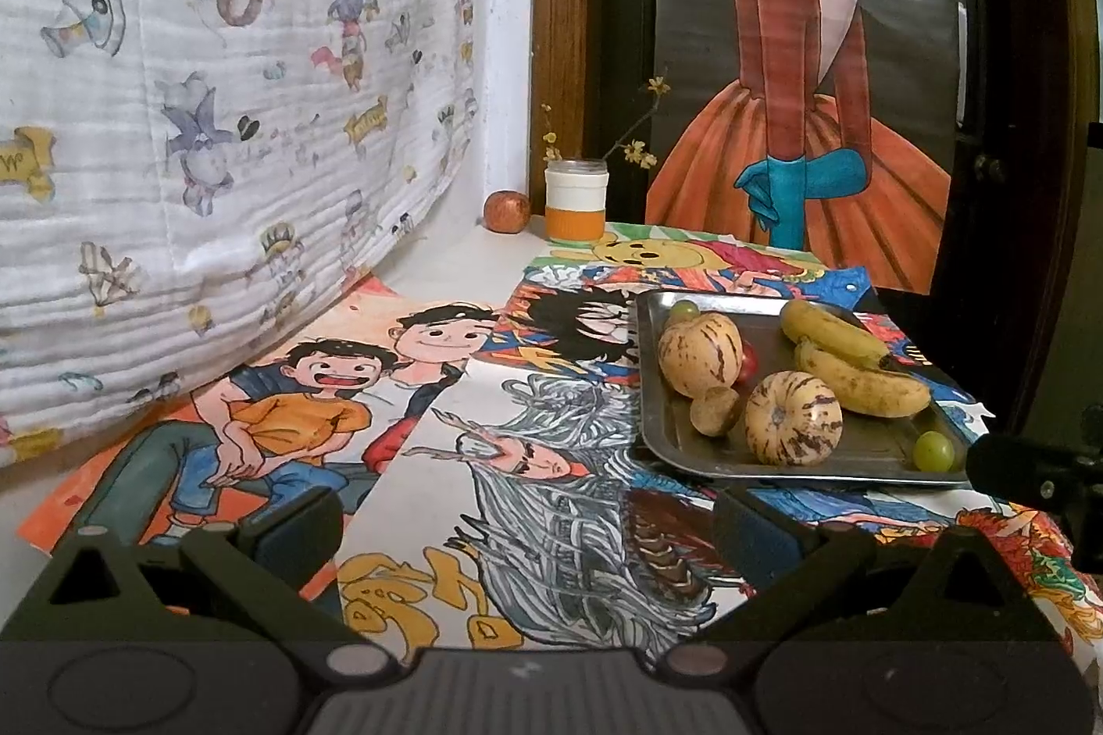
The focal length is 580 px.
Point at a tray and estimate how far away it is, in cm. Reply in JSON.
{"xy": [875, 450], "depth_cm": 29.5}
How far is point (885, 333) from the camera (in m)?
0.472
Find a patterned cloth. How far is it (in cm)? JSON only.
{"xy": [185, 48], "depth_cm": 22.4}
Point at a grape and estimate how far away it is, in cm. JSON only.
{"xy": [932, 453], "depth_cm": 26.0}
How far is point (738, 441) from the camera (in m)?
0.301
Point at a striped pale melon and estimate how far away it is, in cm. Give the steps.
Pixel: (701, 355)
Edges: (660, 368), (741, 342)
Apparent size = √((741 − 660)² + (368 − 342)²) = 85 px
Physical size ≈ 5.3 cm
Depth = focal length × physical size ÷ apparent size = 580 × 5.3 ÷ 85 = 36.2 cm
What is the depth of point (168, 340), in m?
0.254
